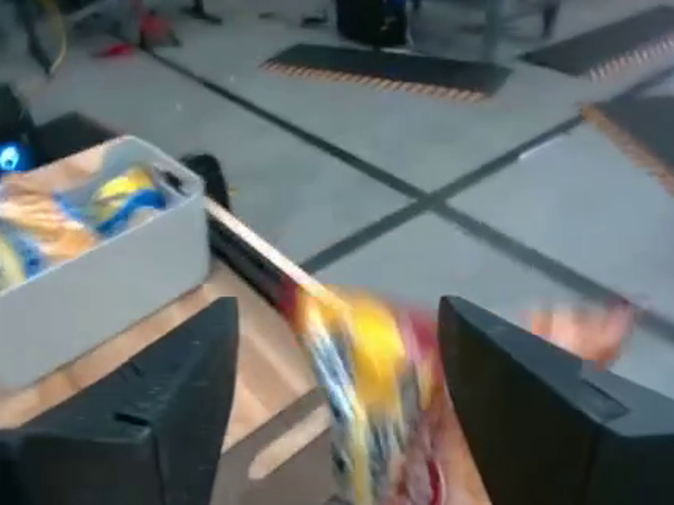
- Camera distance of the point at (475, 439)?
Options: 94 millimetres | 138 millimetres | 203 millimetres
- 94 millimetres
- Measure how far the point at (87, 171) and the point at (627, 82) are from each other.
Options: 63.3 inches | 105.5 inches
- 105.5 inches
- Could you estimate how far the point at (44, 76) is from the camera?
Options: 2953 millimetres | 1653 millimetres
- 2953 millimetres
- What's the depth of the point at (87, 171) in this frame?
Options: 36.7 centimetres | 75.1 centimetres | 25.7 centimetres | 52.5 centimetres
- 36.7 centimetres
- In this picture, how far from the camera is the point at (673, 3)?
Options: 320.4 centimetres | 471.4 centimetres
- 320.4 centimetres
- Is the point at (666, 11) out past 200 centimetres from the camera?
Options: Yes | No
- Yes
